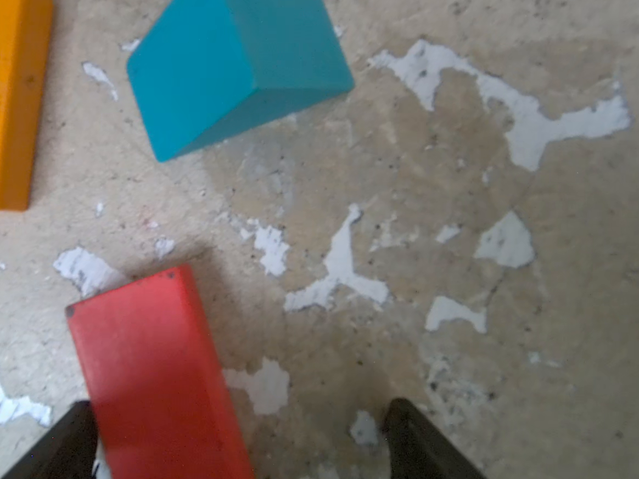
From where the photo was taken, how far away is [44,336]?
0.09 meters

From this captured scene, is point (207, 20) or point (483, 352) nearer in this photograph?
point (207, 20)

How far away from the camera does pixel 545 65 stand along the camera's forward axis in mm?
114

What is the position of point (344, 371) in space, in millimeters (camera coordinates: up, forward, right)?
(-33, 106, 5)

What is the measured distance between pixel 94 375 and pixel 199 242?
4.0 centimetres

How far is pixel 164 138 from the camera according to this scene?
0.09 metres

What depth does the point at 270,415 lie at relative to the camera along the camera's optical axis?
0.10m

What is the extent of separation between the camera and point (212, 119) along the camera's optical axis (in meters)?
0.08

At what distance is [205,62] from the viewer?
76mm

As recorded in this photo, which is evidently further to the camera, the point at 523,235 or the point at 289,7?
the point at 523,235

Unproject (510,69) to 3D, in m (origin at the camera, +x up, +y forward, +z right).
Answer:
(0.044, 0.113, 0.051)

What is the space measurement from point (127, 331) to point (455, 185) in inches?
3.65

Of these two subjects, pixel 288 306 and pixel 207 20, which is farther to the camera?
pixel 288 306

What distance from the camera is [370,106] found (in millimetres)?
106

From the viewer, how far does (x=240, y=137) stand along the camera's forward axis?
0.10 metres

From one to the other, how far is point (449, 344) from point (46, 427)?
0.11 m

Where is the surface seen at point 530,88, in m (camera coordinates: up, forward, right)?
(0.039, 0.114, 0.056)

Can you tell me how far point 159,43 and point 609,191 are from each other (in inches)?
4.89

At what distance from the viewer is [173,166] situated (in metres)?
0.10

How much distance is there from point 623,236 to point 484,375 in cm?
5.1
